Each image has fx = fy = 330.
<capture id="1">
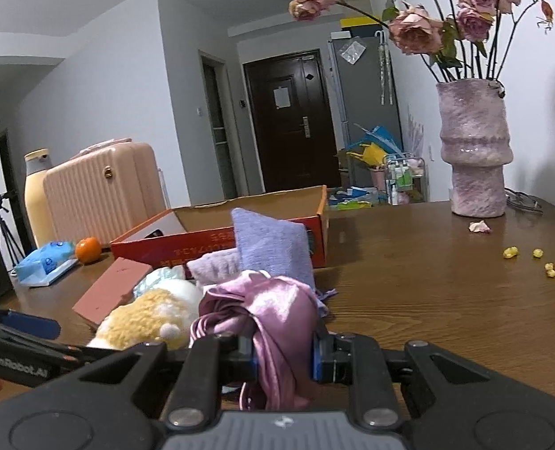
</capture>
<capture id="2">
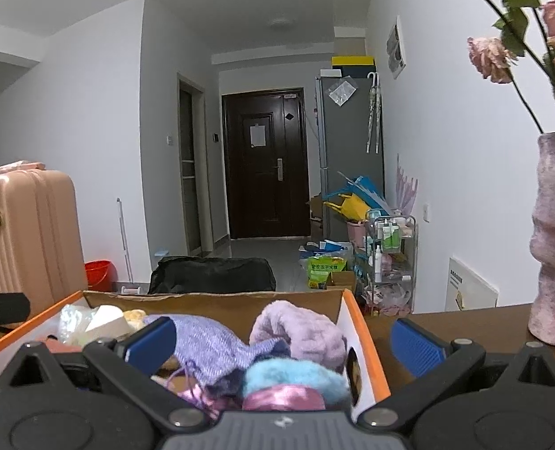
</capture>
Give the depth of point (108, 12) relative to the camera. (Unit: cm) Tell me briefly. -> Looks like 233.9 centimeters.
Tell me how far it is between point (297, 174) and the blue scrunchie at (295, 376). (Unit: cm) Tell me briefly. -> Just about 449.2 centimeters.
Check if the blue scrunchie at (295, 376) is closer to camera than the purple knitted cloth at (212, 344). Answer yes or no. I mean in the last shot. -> yes
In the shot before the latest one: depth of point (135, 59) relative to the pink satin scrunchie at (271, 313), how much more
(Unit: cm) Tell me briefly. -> Around 258.2 centimeters, I think.
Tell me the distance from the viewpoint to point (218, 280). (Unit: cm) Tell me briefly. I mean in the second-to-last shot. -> Roughly 36.3 centimeters.
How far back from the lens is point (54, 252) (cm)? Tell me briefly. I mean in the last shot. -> About 39.7 centimeters.
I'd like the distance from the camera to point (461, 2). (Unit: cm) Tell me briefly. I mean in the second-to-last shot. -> 34.5 centimeters from the camera.
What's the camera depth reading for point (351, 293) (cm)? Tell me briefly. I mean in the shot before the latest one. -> Looks like 35.0 centimeters.
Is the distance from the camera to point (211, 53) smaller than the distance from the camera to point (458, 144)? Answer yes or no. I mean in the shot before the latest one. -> no
